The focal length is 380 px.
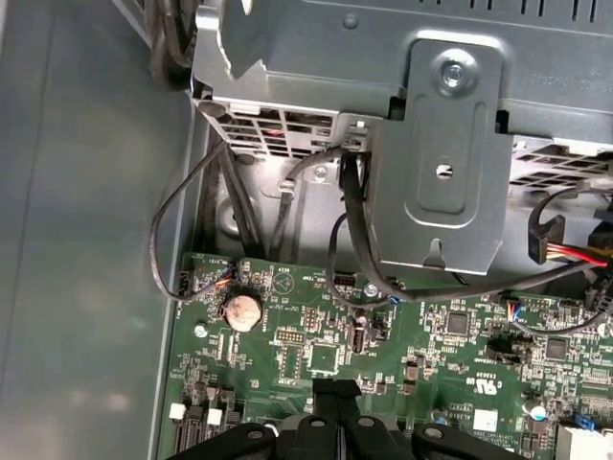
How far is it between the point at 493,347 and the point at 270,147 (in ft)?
0.551

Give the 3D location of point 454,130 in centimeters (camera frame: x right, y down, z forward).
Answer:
(5.4, -3.8, 13.8)

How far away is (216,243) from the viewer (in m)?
0.238

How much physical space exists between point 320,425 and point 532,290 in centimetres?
18.0

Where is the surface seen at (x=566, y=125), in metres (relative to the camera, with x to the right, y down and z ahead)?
(0.097, -0.041, 0.139)

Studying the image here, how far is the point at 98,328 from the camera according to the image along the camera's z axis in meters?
0.144

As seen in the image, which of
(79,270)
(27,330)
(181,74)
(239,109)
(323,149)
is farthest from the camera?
(323,149)

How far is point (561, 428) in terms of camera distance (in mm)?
210

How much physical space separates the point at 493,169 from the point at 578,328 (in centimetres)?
13.6

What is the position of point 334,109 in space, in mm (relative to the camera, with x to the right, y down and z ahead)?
(10, -47, 141)

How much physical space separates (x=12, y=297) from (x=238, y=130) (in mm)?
116

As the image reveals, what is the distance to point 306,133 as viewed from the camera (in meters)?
0.174

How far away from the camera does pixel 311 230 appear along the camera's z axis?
0.234 metres

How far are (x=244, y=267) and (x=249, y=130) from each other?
80mm

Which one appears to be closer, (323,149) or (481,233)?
(481,233)

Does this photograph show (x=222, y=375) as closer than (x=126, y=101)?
No

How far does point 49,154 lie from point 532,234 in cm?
19.5

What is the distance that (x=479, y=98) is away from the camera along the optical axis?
13.8cm

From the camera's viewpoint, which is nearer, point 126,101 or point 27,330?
point 27,330

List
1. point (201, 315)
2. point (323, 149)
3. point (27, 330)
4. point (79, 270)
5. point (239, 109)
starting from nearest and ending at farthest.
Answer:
point (27, 330) → point (79, 270) → point (239, 109) → point (323, 149) → point (201, 315)

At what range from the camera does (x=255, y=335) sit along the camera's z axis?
0.717 ft

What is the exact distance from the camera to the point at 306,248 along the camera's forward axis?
233mm

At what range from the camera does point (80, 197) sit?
0.123 meters
